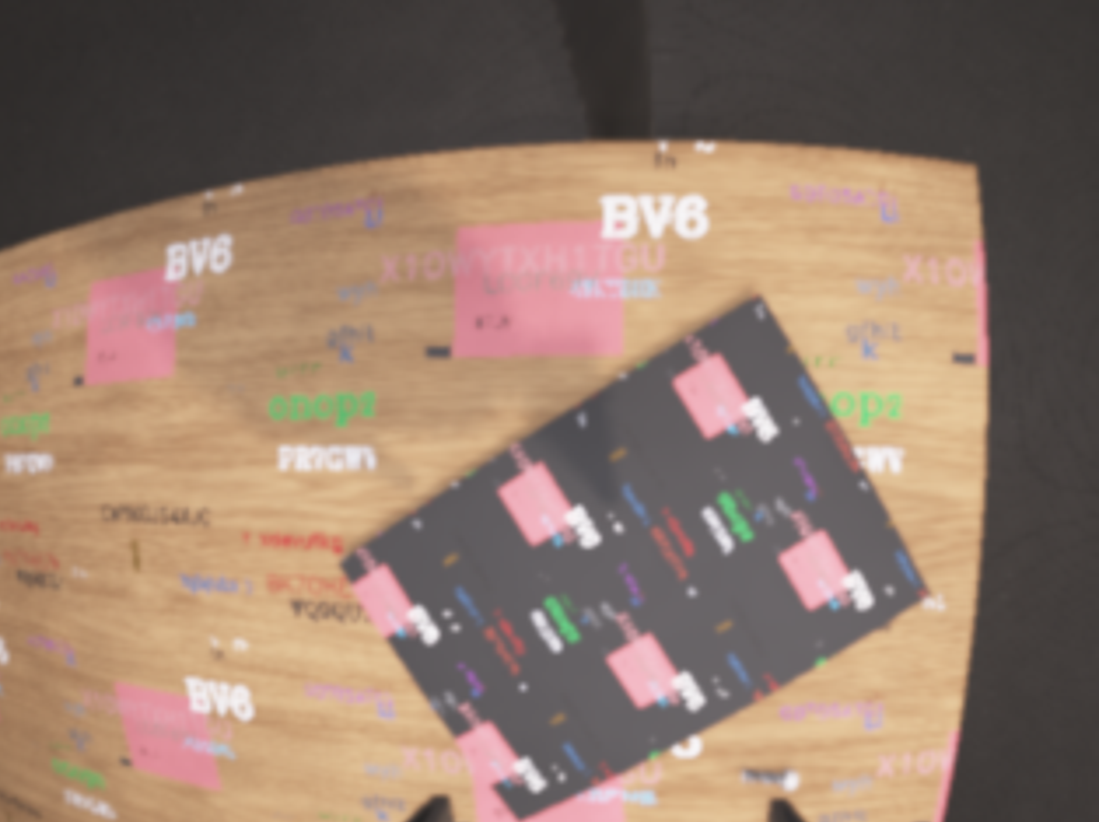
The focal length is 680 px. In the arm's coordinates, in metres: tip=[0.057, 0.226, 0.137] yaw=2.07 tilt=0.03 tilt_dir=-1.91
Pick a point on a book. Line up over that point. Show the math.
Book: at (638, 564)
Going straight down, the gripper lands at: (637, 609)
Error right in the picture ≈ 0.000 m
Error up in the picture ≈ 0.019 m
Picture right, in the arm's axes = (cos(yaw), sin(yaw)) = (cos(2.07), sin(2.07)) = (-0.479, 0.878)
Picture up, in the arm's axes = (-sin(yaw), cos(yaw)) = (-0.878, -0.479)
Move = error right × picture right + error up × picture up = 0.000 × (-0.479, 0.878) + 0.019 × (-0.878, -0.479) = (-0.017, -0.009) m
Target = tip + move = (0.057, 0.226) + (-0.017, -0.009) = (0.040, 0.217) m
Distance to move = √((-0.017)² + (-0.009)²) = 0.019 m
Lined up to begin with (within 0.02 m)? 0.019 < 0.02, so yes
